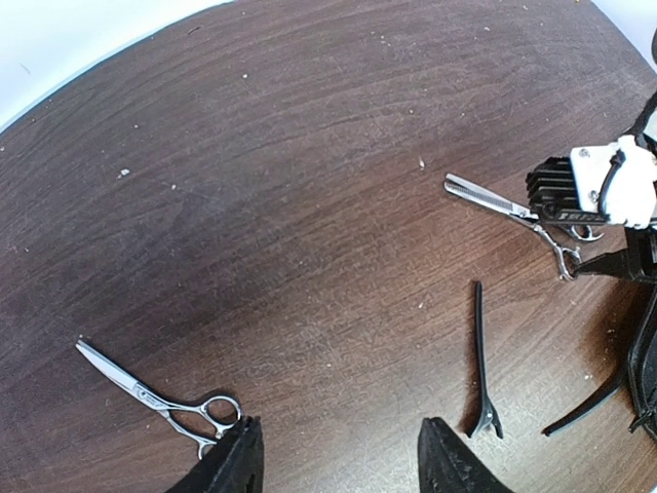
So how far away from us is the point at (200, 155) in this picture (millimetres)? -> about 260 mm
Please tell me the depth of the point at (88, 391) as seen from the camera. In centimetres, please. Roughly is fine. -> about 21 cm
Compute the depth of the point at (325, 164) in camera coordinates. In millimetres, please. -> about 262 mm
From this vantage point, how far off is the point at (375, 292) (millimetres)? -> about 240 mm
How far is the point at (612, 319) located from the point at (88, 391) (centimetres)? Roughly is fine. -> about 45 cm
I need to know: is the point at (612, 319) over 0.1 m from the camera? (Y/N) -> Y
